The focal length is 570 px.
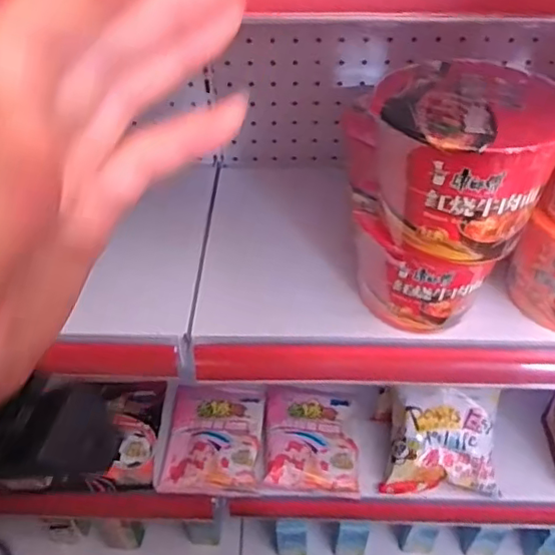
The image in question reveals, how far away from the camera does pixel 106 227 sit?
0.190 metres

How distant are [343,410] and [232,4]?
2.310 feet

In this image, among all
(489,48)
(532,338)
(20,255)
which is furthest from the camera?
(489,48)

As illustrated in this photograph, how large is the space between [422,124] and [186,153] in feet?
0.715

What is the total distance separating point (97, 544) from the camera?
998 millimetres

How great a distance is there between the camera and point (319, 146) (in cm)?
70.2

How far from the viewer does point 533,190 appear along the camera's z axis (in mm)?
378

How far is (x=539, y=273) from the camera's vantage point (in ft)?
1.585

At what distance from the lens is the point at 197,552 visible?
3.218 feet

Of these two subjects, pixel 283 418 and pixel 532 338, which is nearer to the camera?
pixel 532 338

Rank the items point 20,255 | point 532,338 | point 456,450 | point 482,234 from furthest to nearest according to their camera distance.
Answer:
point 456,450
point 532,338
point 482,234
point 20,255

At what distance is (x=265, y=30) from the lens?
0.589 m

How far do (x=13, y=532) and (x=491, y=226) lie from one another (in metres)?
0.936

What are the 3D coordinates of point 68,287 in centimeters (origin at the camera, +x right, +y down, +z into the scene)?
(-6.9, 0.3, 18.9)

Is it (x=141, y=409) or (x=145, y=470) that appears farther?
(x=141, y=409)

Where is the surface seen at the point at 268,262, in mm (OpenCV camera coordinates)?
(-9, -15, 601)

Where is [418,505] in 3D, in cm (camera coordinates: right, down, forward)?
(18.7, 30.3, 76.1)

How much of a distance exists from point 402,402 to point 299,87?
401mm

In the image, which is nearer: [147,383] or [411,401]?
[411,401]

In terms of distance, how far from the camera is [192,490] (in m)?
0.731

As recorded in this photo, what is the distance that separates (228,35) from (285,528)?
0.848 metres

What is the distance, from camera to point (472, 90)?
40.0cm

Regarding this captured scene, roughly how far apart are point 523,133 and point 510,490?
0.757 meters
